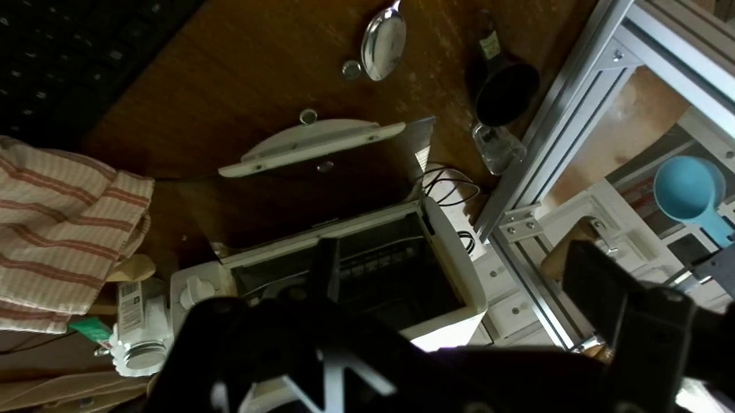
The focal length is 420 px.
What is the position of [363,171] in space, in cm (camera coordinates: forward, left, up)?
(55.0, 0.9, 4.8)

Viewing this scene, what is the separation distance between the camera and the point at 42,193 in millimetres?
327

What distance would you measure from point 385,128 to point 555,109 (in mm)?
250

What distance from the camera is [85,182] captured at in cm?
35.0

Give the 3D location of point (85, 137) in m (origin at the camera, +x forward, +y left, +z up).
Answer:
(0.367, 0.247, 0.062)

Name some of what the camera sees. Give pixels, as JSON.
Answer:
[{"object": "light-blue round scoop", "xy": [686, 186]}]

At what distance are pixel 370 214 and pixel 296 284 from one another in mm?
163

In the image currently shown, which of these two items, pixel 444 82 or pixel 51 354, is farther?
pixel 51 354

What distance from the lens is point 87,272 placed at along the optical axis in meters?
0.378

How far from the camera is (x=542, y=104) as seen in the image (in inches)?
22.10

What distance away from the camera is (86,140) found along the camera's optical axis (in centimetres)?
37.0

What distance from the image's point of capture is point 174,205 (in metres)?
0.471

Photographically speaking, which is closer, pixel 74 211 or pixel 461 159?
pixel 74 211

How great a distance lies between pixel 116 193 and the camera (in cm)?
36.9

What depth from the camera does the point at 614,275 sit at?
13.0 cm

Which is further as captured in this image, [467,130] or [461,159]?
[461,159]

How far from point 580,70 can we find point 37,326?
24.16 inches

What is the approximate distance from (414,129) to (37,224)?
388 mm
